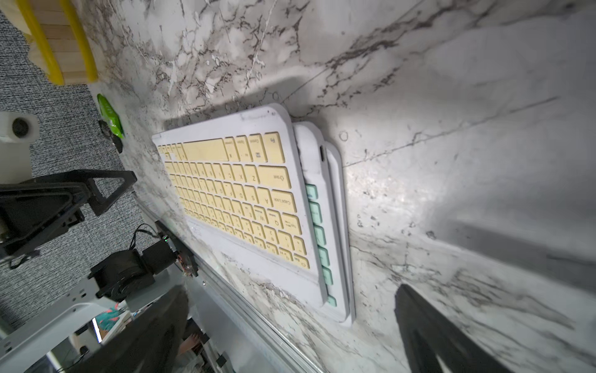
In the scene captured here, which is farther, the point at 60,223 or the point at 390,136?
the point at 60,223

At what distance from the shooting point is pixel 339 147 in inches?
4.92

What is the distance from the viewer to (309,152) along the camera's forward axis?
0.123 metres

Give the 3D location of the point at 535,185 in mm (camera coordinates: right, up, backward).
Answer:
(90, -1, -77)

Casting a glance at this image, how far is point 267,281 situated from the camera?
25.5cm

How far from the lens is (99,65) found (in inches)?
15.35

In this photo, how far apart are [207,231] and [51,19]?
1.398ft

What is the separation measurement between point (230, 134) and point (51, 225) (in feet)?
0.847

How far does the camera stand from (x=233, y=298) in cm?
37.6

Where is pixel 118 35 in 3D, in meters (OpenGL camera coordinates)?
(-0.234, 0.185, -0.281)

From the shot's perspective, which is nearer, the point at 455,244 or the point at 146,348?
the point at 146,348

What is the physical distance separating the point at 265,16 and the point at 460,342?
0.539 ft

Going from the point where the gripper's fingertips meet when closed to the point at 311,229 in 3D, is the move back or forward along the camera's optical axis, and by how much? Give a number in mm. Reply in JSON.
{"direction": "forward", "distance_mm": 48}

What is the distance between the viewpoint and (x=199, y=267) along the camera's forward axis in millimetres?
462

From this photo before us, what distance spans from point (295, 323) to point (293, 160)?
0.674 feet

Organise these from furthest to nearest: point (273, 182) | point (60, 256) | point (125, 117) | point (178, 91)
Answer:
point (60, 256), point (125, 117), point (178, 91), point (273, 182)

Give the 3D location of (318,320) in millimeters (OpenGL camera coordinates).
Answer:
(27, -131, -211)

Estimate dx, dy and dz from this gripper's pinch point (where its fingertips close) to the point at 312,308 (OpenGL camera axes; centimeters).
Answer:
(2.0, -6.8, -11.5)

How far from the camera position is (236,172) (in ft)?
0.560

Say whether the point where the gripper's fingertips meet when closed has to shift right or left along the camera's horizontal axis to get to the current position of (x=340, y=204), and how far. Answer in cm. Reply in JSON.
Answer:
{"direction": "right", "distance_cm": 3.1}

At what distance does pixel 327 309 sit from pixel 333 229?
75 mm

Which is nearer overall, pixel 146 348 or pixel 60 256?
pixel 146 348

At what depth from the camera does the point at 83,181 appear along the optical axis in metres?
0.280

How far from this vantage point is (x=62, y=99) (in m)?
0.547

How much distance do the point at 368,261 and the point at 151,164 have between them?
42.4 centimetres

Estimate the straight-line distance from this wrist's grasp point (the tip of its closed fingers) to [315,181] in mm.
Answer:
64

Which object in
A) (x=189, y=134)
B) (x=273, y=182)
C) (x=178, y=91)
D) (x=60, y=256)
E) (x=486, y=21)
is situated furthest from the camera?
(x=60, y=256)
